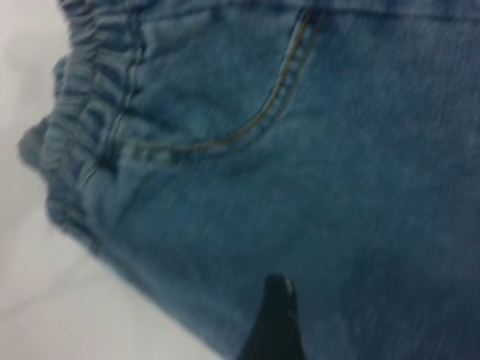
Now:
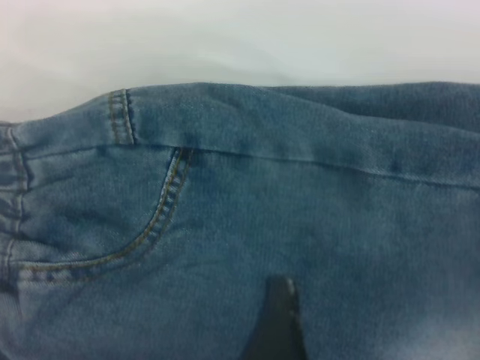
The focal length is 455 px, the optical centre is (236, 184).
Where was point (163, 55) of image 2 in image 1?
out of view
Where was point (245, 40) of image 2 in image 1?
out of view
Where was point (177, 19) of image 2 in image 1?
out of view
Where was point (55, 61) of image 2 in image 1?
out of view
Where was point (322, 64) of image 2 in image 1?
out of view
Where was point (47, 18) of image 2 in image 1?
out of view
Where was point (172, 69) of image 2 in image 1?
out of view
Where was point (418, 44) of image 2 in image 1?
out of view
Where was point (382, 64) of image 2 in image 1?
out of view
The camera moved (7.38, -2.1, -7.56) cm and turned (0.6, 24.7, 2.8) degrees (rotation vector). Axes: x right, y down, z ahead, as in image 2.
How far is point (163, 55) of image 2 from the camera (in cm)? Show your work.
Same point in image 1: out of view, so can't triangulate
Depth: about 27.1 cm
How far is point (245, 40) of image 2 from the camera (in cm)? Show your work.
Same point in image 1: out of view, so can't triangulate
Depth: about 26.5 cm
